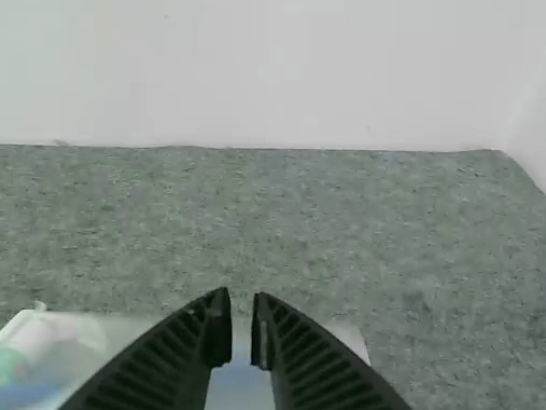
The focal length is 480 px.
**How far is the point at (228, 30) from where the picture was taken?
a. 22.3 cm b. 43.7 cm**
b

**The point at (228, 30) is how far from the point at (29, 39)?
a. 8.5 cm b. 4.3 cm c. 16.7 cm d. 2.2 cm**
c

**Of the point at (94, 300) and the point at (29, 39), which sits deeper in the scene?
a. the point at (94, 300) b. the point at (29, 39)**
b

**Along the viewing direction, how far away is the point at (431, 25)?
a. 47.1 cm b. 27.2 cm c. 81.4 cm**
a

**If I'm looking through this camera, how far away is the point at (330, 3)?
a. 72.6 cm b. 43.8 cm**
b

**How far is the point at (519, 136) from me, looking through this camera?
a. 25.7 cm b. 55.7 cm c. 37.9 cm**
b

